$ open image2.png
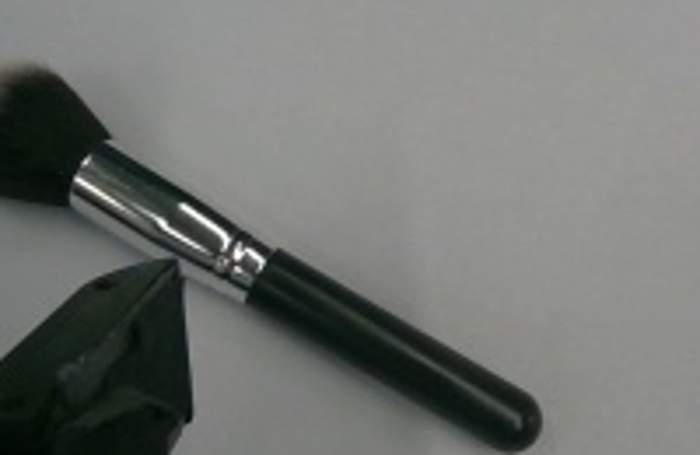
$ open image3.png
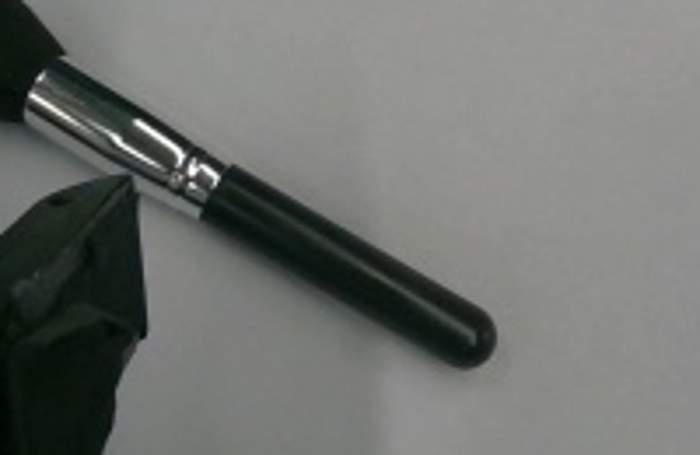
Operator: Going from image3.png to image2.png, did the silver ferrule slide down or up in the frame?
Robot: down
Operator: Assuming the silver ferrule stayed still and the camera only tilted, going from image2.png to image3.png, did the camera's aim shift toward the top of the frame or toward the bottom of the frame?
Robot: toward the bottom of the frame
